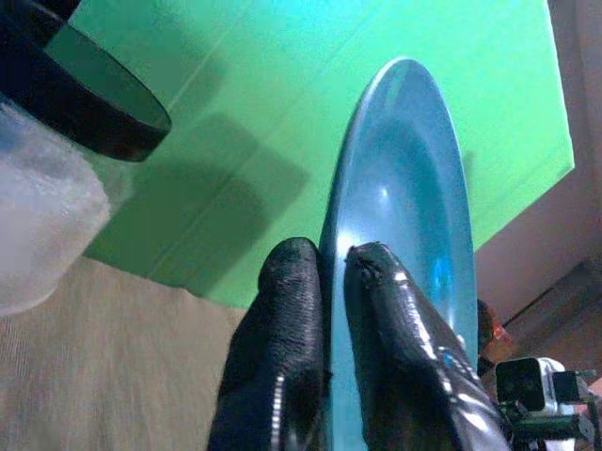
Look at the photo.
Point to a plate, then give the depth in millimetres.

(414, 188), 204 millimeters

